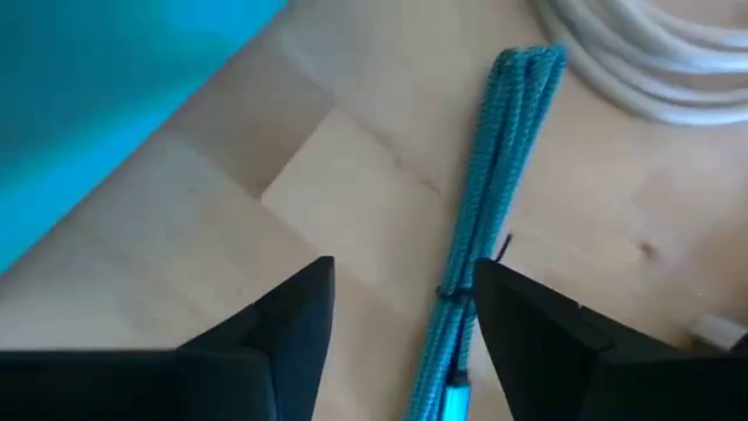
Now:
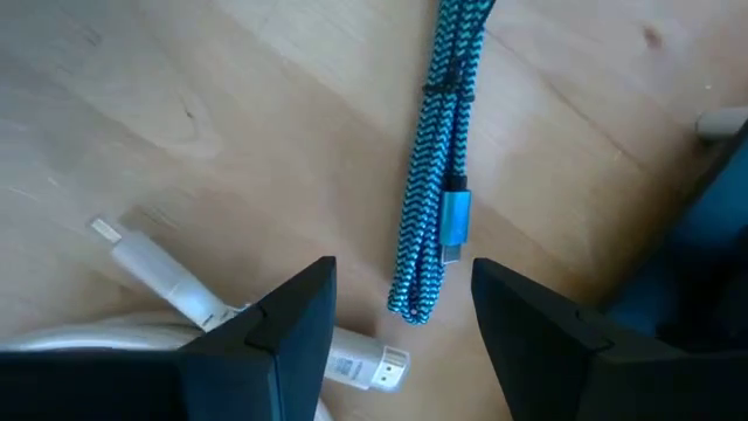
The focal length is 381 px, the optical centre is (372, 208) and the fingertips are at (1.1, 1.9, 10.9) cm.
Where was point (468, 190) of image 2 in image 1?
[468, 384]
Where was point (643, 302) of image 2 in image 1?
out of view
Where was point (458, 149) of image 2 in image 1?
[462, 351]
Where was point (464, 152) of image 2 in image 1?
[467, 354]
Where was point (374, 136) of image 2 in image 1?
[393, 325]
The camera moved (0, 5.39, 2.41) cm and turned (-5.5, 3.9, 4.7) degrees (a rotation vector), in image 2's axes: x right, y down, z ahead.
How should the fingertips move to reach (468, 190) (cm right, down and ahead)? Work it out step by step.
In image 1: (468, 384)
Lens distortion: small
Without the rotation = (468, 384) rotated by (5.5, -3.9, -4.7) degrees = (450, 332)
Parallax in y = 332 - 190 = 142 px
Pixels from centre = 332 - 208 = 124 px
Depth = (focal length * move down - pixels from centre * move ahead) / parallax = (381 * 5.39 - 124 * 2.41) / 142 = (2053.59 - 298.84) / 142 = 1754.75 / 142 = 12.4 cm
Right of the camera = (x - centre x) * depth / focal length = (468 - 372) * 12.4 / 381 = 3.1 cm
Down from the camera = (y - centre y) * depth / focal length = (190 - 208) * 12.4 / 381 = -0.6 cm
Offset = (right, down, depth) - fingertips = (3.1, -0.6, 12.4) - (1.1, 1.9, 10.9) = (2.0, -2.5, 1.5) cm
Between the fingers? no
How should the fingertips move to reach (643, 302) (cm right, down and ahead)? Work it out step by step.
In image 1: out of view, so can't triangulate
Estimated depth ~ 13.2 cm
Right of the camera = (x - centre x) * depth / focal length = (643 - 372) * 13.2 / 381 = 9.4 cm
Down from the camera = (y - centre y) * depth / focal length = (302 - 208) * 13.2 / 381 = 3.3 cm
Offset = (right, down, depth) - fingertips = (9.4, 3.3, 13.2) - (1.1, 1.9, 10.9) = (8.3, 1.4, 2.3) cm
Between the fingers? no
